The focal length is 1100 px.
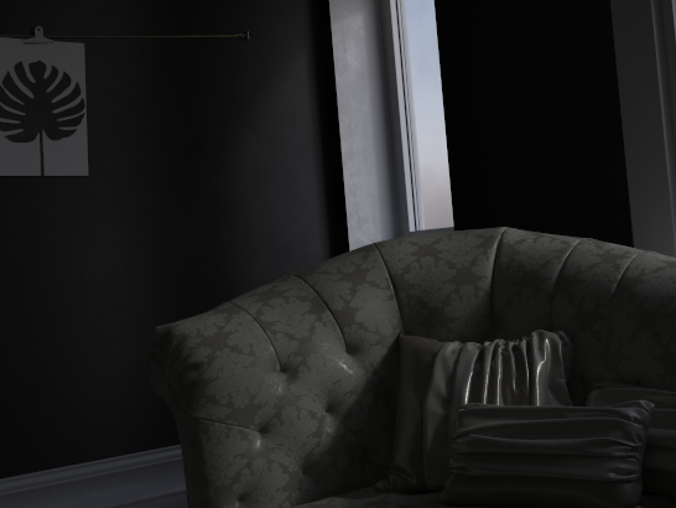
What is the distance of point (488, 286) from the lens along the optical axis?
10.7 feet

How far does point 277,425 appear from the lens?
306 cm

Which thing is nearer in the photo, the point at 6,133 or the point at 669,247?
the point at 669,247

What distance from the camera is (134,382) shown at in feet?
15.9

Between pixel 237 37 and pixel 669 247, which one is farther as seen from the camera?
pixel 237 37

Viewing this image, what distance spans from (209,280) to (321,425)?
6.64ft

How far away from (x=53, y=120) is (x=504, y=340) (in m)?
2.36

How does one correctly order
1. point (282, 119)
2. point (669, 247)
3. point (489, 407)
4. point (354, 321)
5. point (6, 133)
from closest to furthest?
1. point (489, 407)
2. point (354, 321)
3. point (669, 247)
4. point (6, 133)
5. point (282, 119)

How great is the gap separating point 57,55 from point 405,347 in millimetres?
2318

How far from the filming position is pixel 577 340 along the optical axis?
9.98 feet

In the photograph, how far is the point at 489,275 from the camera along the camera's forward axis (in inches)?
129

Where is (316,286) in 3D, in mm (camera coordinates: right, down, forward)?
(-62, 96, 3281)

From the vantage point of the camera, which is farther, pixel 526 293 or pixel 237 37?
pixel 237 37

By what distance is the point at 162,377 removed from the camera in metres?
3.13

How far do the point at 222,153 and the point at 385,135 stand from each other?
2.85ft

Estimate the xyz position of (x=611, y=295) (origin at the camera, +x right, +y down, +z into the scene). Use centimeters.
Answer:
(76, 12, 301)

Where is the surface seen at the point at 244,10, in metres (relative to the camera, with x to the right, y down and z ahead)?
(-0.44, -1.15, 5.20)

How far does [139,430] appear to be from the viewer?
4848mm

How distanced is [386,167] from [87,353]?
1.71 meters

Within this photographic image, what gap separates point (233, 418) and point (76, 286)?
1.93 m

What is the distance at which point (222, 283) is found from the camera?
5.08 meters

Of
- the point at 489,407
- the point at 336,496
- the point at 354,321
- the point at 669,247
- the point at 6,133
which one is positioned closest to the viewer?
the point at 489,407

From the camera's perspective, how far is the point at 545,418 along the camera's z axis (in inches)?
106
